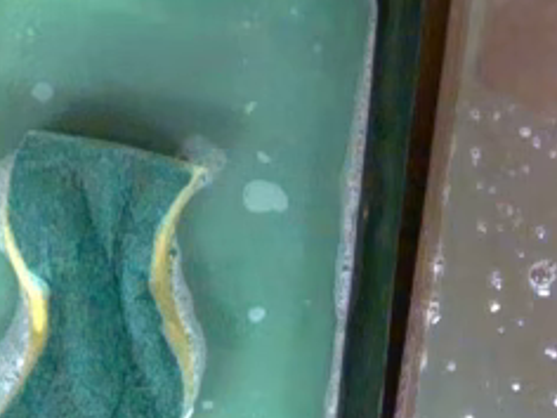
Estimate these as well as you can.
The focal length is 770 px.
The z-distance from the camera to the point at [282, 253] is 0.313 m.
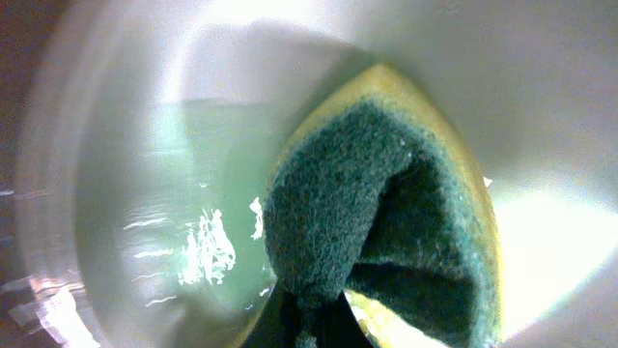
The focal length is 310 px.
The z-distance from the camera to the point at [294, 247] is 0.082 m.
